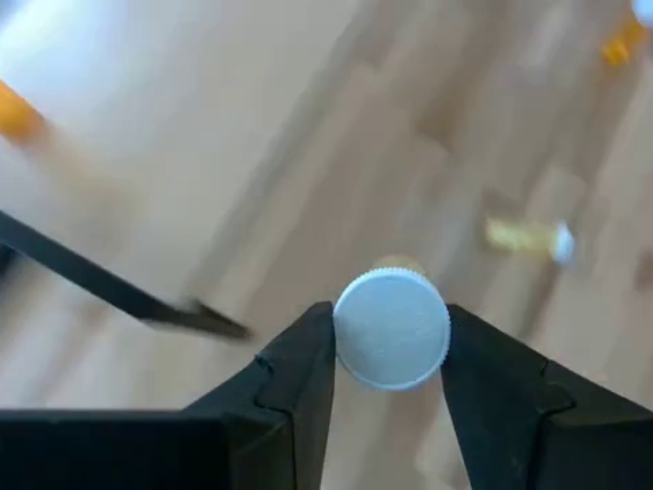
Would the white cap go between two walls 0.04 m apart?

Yes

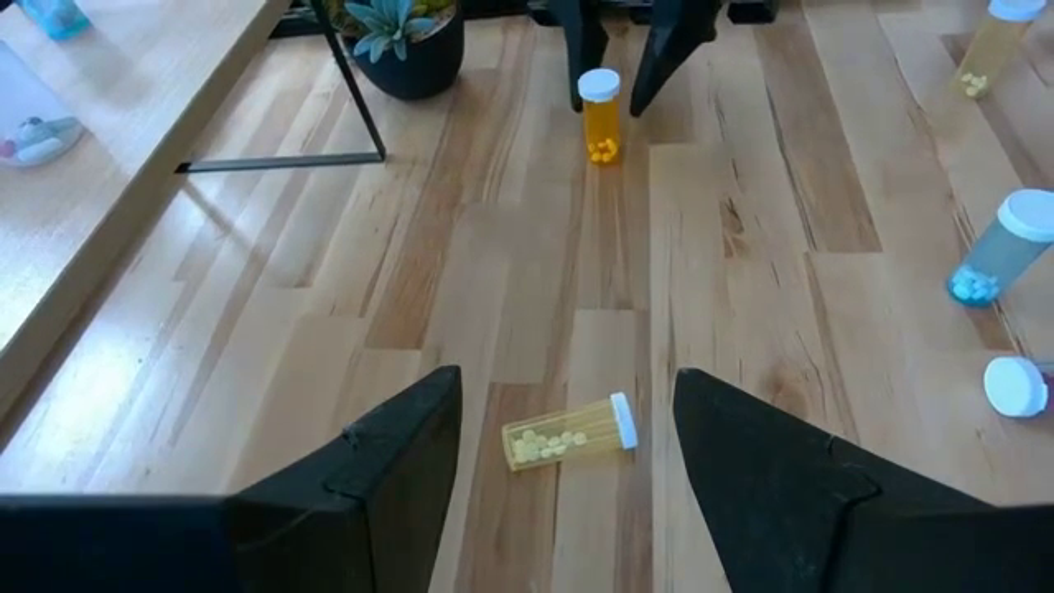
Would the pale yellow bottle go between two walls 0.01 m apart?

No

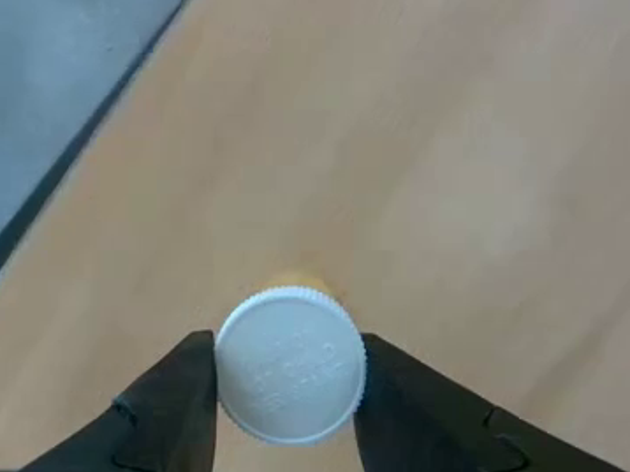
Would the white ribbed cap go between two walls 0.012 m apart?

No

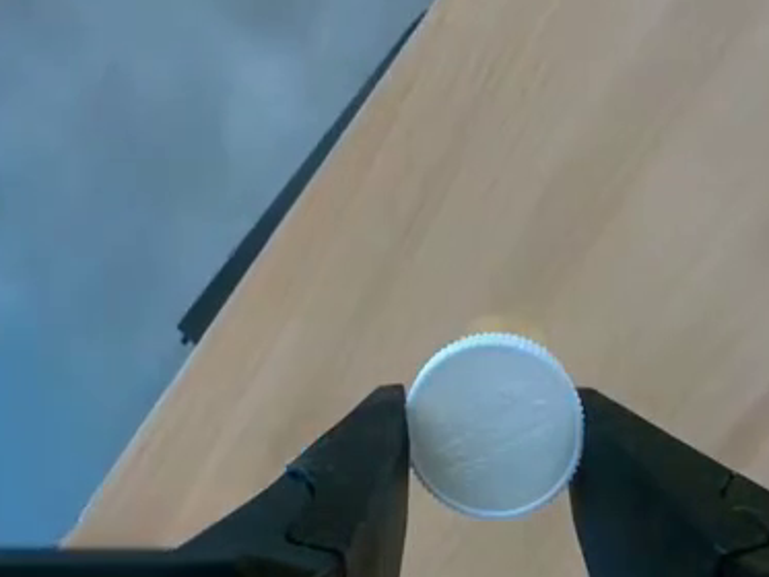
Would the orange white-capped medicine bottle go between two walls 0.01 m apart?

No

